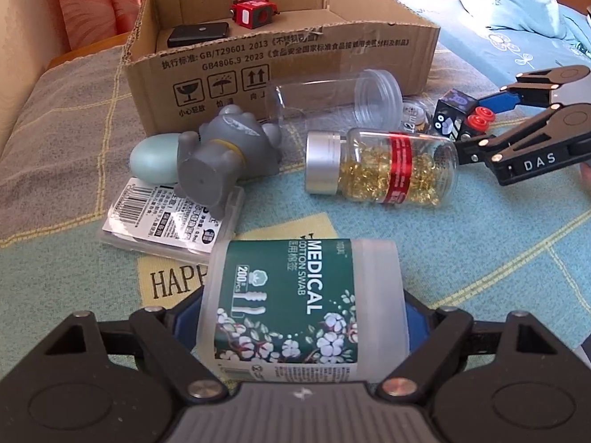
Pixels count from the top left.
- For my lab report, what is the width of the green label (inches)? Leave out the unit.
= 2.1
- Which one is farther, camera-wise: the bed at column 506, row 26 or the flat packet?
= bed
- Please compare the green label and the pale green egg and say which is nearer to the camera.
= green label
